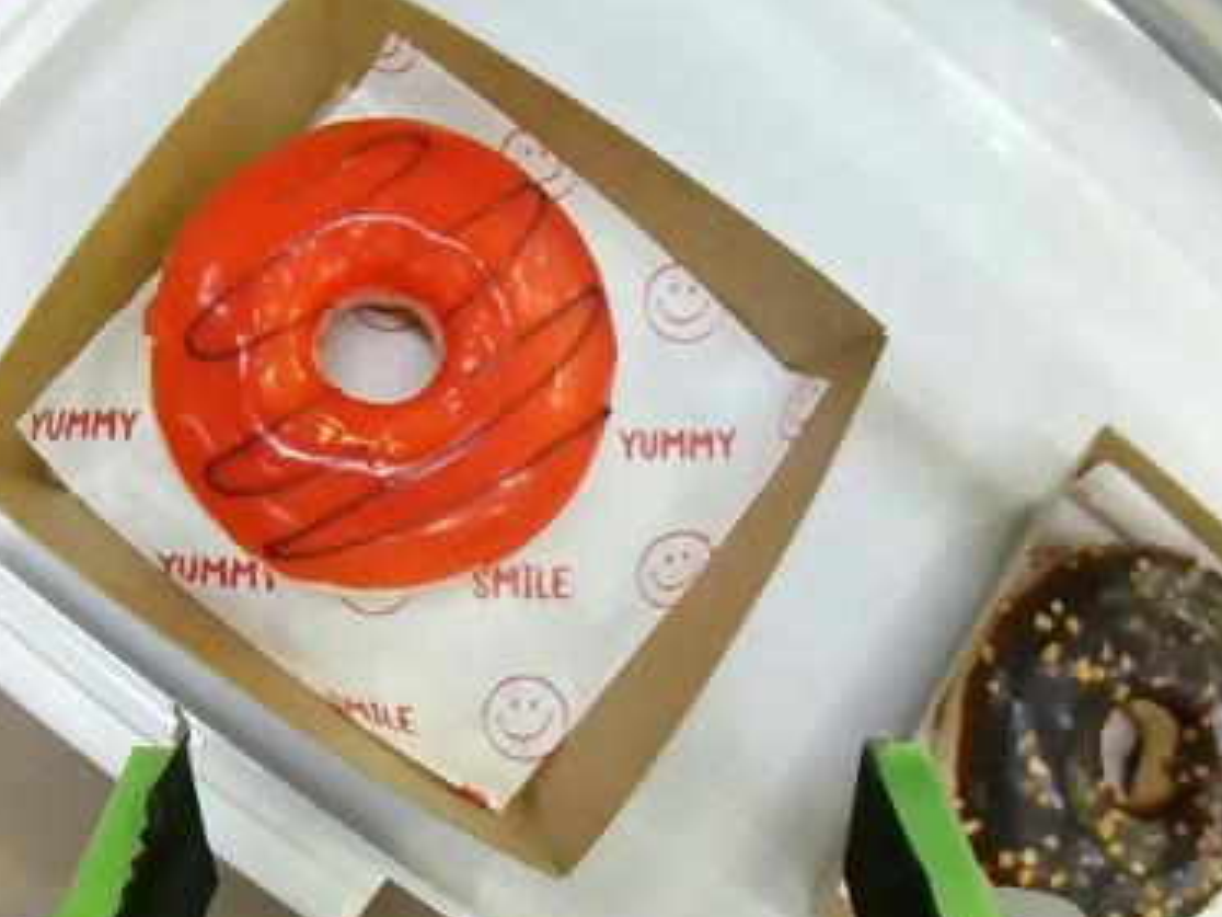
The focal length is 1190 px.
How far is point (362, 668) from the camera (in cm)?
23.1
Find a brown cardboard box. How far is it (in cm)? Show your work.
Location: (320, 37)
Edges: (114, 199), (740, 616)
Size in the image = √((740 - 114)² + (616 - 199)²) = 752 px
Physical size ≈ 14.7 cm
Depth = focal length × physical size / size in the image = 1190 × 14.7 / 752 = 23.3 cm
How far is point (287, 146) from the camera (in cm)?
22.5
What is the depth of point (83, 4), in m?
0.232
